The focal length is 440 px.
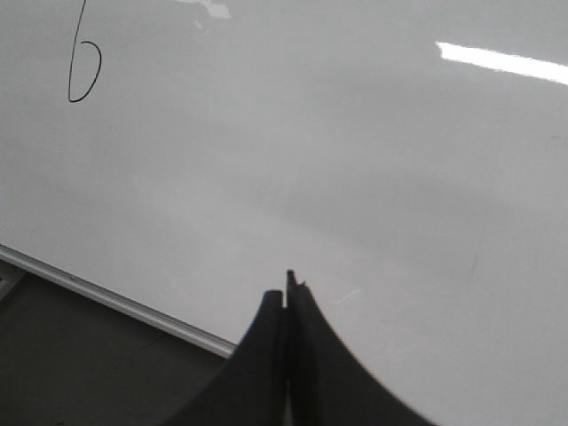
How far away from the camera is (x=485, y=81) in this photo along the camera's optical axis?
0.280 m

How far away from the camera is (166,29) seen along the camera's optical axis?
0.351m

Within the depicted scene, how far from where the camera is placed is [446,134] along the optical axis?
296 millimetres

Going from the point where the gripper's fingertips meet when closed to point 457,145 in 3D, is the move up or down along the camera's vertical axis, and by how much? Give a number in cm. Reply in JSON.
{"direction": "up", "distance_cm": 7.0}

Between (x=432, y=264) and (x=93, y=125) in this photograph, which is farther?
(x=93, y=125)

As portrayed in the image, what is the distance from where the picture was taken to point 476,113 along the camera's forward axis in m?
0.287

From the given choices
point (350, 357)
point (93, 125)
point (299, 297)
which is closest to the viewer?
point (350, 357)

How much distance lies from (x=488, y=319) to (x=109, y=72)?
0.362m

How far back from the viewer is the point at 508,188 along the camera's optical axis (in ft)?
0.956

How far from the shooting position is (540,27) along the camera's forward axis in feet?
0.863

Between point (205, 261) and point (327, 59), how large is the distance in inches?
8.02

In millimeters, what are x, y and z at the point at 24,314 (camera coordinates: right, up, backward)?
(-688, -300, -1183)

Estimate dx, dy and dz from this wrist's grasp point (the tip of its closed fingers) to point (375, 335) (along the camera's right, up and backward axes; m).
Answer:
(0.073, -0.075, -0.237)

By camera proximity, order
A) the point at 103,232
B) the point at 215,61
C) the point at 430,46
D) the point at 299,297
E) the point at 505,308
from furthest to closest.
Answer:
the point at 103,232
the point at 215,61
the point at 505,308
the point at 430,46
the point at 299,297

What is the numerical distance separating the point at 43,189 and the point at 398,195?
350mm

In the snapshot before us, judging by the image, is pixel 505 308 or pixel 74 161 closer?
pixel 505 308

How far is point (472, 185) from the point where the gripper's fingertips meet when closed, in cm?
22.6

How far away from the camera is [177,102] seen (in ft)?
1.194

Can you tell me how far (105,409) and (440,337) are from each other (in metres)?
0.960

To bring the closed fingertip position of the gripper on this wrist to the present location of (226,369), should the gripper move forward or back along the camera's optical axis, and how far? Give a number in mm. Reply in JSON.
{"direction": "back", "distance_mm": 40}

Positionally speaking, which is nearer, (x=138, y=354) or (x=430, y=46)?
(x=430, y=46)

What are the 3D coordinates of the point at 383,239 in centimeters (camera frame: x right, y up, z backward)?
(7.8, -2.7, -33.0)

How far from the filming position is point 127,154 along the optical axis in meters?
0.396

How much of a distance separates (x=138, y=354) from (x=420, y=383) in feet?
3.020

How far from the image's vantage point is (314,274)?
0.359 meters

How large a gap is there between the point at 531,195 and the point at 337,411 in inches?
10.83

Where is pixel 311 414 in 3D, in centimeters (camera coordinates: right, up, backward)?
(0.5, -3.1, -6.5)
